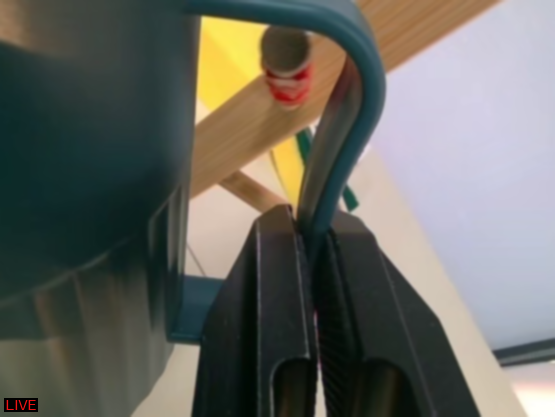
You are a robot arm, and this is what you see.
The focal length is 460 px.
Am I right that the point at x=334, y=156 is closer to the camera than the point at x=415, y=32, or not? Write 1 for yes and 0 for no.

1

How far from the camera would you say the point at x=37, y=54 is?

5.7 cm

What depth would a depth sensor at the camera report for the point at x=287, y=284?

7.0 cm

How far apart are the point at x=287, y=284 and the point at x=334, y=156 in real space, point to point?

2.2 cm

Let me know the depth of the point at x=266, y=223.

8.2 cm

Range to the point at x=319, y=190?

7.8 cm

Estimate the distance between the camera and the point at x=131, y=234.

7.8 cm

